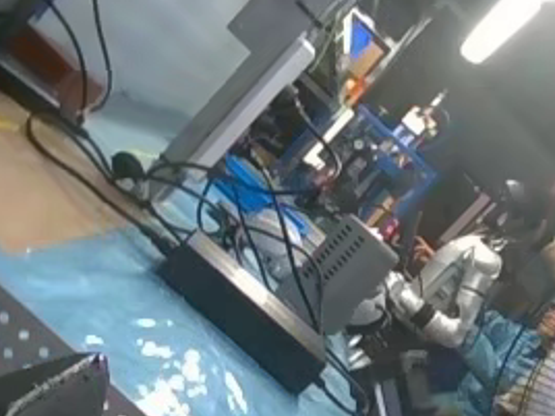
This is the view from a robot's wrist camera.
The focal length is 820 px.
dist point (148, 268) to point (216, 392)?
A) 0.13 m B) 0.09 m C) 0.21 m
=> C) 0.21 m
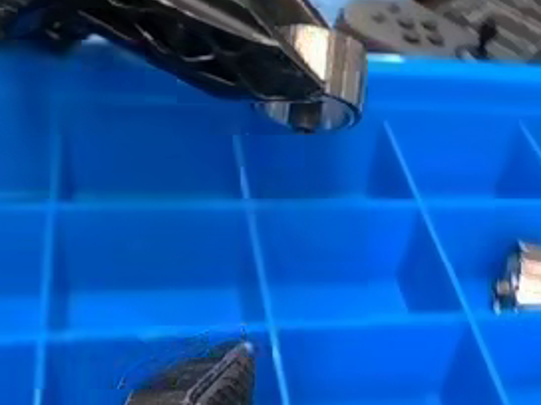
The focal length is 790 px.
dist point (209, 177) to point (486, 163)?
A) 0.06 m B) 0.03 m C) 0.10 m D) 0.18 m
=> C) 0.10 m
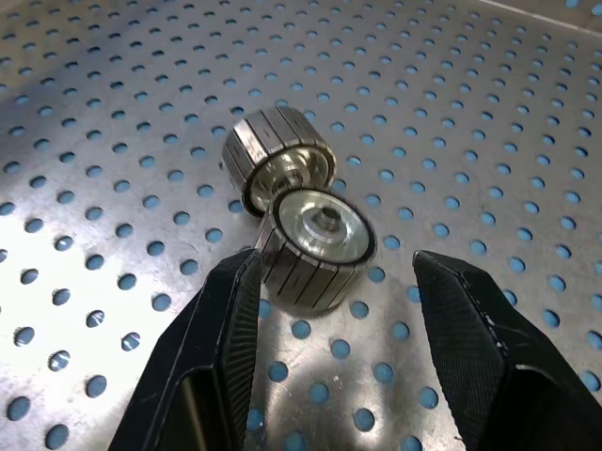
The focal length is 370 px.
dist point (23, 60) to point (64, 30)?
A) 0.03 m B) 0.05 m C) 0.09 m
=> A) 0.03 m
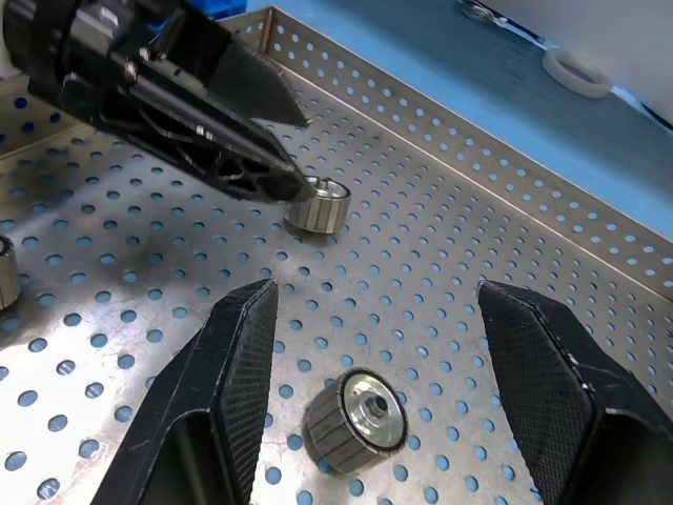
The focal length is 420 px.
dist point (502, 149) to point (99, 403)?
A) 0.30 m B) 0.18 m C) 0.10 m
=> A) 0.30 m
